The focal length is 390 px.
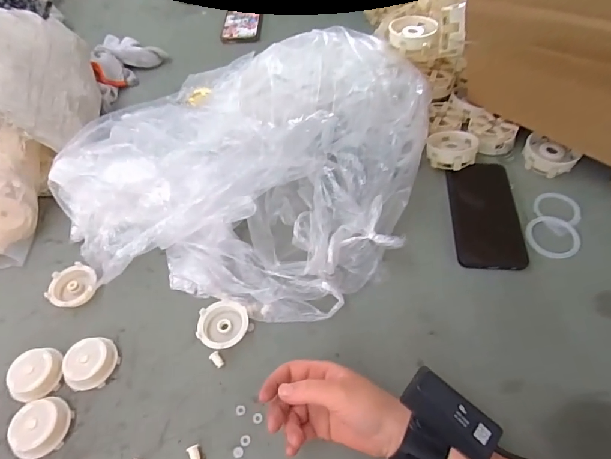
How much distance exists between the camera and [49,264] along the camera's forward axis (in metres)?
0.507

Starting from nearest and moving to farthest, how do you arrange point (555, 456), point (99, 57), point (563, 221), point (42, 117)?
point (555, 456) → point (563, 221) → point (42, 117) → point (99, 57)

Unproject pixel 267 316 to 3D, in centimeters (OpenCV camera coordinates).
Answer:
(-4.1, 9.6, 43.6)

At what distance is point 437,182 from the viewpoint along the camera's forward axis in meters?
0.545

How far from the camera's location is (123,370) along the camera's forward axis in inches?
16.56

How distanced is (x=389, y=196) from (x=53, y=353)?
1.319ft

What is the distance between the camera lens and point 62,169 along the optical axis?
43.5cm

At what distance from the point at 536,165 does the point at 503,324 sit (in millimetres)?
229

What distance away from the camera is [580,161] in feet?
1.682

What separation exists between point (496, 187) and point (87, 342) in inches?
21.40

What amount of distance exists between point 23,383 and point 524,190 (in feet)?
2.030

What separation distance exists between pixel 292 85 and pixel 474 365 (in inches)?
16.87

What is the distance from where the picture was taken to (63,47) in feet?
2.010

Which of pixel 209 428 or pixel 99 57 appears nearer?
pixel 209 428

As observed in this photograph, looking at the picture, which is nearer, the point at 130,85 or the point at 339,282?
the point at 339,282

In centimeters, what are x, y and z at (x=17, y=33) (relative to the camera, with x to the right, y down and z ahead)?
(-43.1, -29.3, 59.0)

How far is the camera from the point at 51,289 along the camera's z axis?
0.467 metres

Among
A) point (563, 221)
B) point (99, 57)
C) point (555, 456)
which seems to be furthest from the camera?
point (99, 57)

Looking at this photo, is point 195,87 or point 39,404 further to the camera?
point 195,87

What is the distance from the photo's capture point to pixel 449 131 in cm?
56.8

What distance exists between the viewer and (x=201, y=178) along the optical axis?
1.340 ft

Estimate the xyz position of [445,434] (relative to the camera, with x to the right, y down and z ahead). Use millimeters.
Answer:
(104, 152, 293)

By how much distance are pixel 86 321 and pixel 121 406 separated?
116mm
